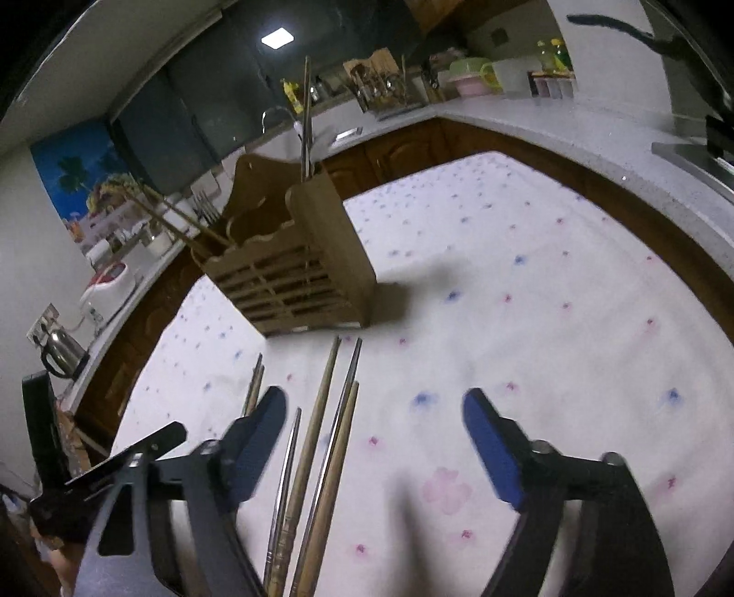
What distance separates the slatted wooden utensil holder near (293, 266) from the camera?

8.9 in

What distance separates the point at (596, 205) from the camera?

11.2 in

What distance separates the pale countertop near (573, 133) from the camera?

11.6 in

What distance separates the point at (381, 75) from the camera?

42.5 in

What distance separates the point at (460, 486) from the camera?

5.2 in

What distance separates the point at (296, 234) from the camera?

7.8 in

